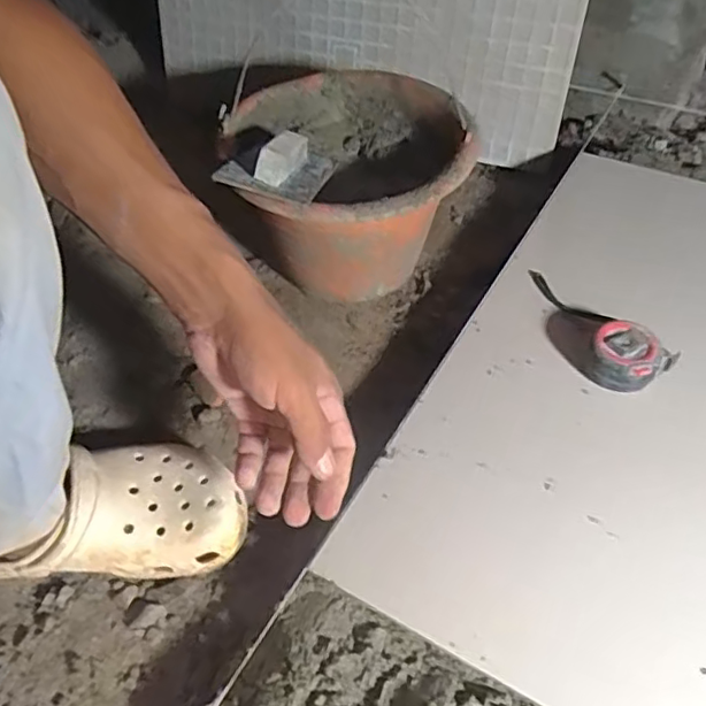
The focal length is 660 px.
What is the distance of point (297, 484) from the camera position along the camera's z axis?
0.45 m

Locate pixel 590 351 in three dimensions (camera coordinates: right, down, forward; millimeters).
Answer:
(205, -1, 571)

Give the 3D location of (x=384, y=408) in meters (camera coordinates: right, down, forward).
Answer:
(0.031, 0.054, 0.647)

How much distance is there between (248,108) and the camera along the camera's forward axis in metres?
0.68

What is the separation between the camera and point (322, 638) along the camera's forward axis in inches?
17.62

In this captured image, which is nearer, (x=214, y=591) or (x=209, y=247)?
(x=209, y=247)

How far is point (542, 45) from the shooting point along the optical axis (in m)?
0.80

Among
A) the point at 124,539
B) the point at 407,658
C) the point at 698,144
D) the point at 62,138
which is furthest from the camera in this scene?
the point at 698,144

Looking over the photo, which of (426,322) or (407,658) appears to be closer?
(407,658)

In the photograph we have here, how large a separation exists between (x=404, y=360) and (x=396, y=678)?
315mm

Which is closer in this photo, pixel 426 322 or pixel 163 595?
pixel 163 595

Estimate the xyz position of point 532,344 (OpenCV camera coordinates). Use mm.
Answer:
(163, -8, 601)

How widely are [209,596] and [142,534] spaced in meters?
0.07

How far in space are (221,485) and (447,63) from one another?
2.030 ft

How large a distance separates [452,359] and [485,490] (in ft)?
0.43

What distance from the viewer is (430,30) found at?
0.85 m

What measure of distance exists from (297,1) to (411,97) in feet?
0.98

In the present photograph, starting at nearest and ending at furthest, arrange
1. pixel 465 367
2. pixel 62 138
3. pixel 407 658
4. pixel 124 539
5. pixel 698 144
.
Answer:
1. pixel 62 138
2. pixel 407 658
3. pixel 124 539
4. pixel 465 367
5. pixel 698 144

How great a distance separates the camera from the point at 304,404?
15.66 inches

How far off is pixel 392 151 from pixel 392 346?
0.698 feet

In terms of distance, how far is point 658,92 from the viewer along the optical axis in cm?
85.9

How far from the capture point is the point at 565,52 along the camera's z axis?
2.592 ft

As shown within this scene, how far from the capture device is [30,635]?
515mm
